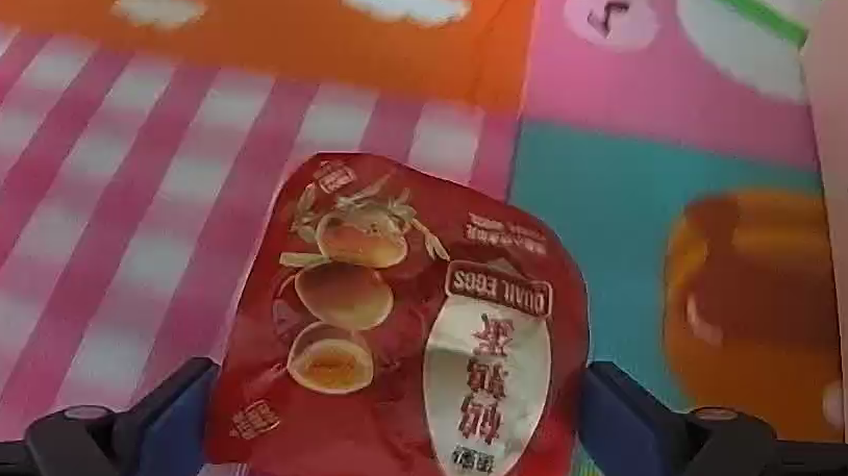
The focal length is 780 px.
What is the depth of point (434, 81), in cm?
22.7
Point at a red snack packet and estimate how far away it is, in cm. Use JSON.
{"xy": [407, 346], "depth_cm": 12.1}
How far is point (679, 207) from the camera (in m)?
0.20
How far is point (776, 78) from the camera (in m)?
0.23
